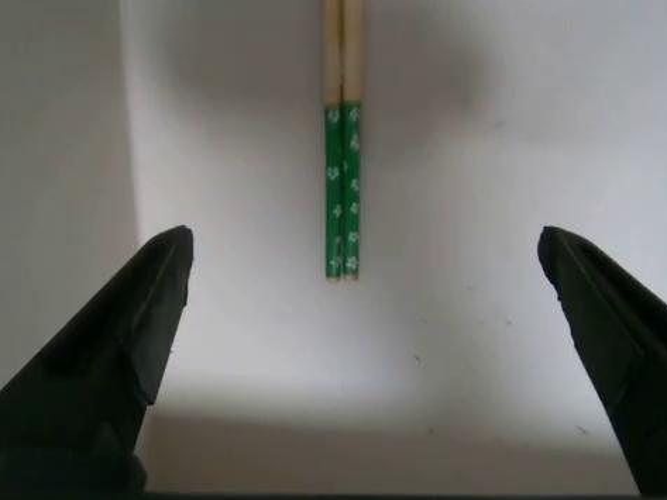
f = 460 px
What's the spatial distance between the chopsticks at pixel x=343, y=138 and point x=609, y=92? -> roughly 11.6 centimeters
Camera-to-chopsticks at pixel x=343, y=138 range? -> roughly 19.8 centimeters
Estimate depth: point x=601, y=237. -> roughly 21.2 centimeters
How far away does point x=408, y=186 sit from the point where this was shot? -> roughly 20.9 centimeters
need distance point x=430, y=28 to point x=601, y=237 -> roughly 12.2 centimeters
